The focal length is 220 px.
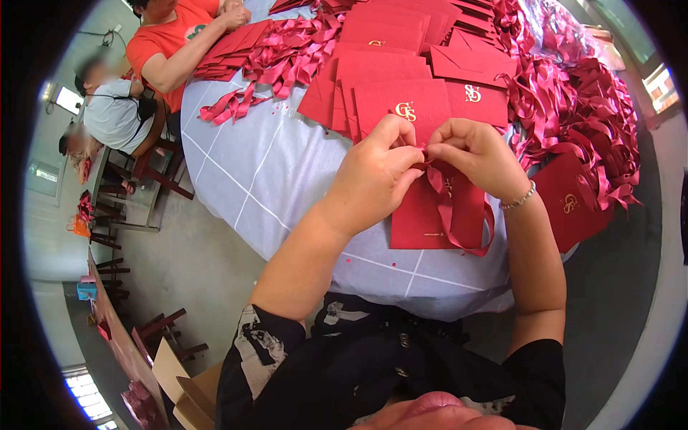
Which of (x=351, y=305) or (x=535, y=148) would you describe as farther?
(x=351, y=305)

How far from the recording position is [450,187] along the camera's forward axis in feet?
0.95

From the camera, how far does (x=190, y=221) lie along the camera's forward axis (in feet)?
4.32

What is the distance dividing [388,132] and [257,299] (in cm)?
27.0

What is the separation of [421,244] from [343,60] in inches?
12.29

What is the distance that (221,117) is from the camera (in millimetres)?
358

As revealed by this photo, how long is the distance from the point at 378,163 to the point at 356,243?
148 mm

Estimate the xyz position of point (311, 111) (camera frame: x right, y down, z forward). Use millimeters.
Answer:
(-83, -169, 323)

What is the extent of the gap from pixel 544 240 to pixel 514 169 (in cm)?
9.5

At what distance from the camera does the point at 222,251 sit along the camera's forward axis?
1228 mm

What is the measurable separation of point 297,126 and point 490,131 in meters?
0.29

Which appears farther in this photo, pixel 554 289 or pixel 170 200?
pixel 170 200

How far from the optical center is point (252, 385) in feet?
0.49

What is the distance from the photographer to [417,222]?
0.30 meters

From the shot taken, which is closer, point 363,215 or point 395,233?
point 363,215

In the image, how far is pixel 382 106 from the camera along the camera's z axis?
0.958ft

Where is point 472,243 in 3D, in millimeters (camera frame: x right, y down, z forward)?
(165, 42, 302)

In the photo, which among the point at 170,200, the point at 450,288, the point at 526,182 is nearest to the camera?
the point at 526,182

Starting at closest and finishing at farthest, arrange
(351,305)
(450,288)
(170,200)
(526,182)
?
1. (526,182)
2. (450,288)
3. (351,305)
4. (170,200)

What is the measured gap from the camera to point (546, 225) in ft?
0.63

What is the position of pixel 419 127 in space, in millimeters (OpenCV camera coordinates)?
(82, -128, 296)

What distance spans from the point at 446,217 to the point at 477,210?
0.06 meters

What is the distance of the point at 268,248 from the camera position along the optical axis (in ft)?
1.06
